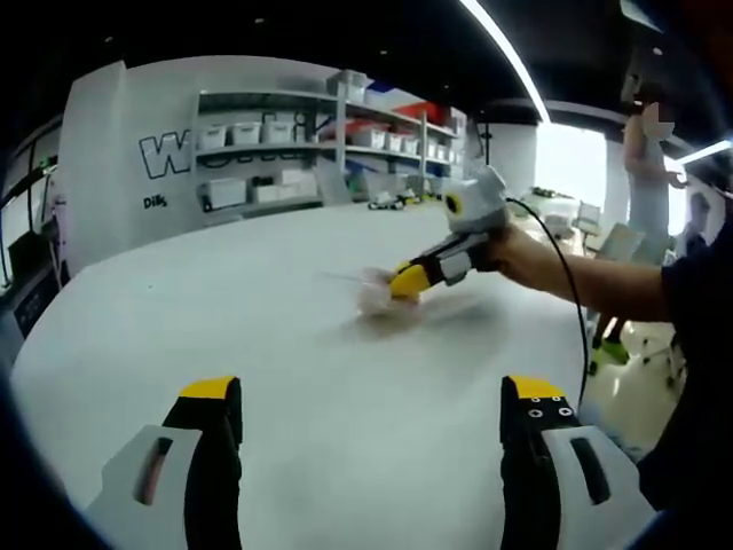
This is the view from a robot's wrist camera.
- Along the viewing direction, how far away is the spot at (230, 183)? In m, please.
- About 1.816 meters
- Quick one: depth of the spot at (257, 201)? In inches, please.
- About 77.6 inches
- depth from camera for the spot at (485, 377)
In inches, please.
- About 7.9 inches
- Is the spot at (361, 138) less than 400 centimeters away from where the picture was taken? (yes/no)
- Yes
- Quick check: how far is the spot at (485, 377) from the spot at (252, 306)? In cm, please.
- About 30.8 centimeters
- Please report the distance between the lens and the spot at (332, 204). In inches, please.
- About 68.0 inches
